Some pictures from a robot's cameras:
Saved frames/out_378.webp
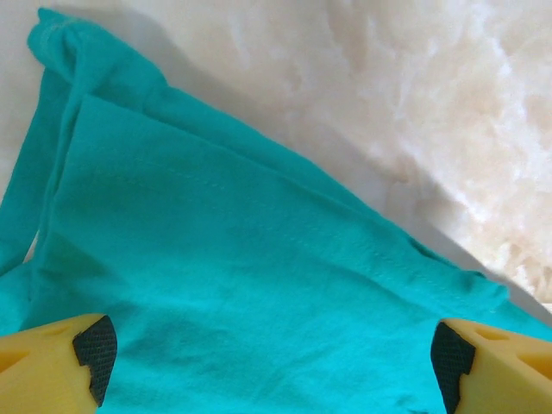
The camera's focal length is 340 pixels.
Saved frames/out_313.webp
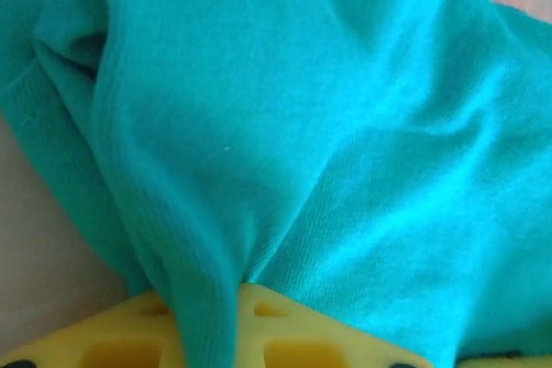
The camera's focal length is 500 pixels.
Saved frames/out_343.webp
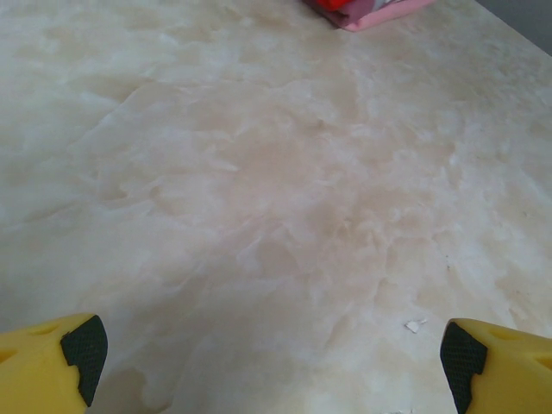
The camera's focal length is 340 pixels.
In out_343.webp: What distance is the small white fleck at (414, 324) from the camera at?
19.4 centimeters
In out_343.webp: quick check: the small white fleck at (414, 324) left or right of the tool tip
right
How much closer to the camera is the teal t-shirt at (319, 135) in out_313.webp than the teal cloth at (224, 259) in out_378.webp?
2.5 centimeters
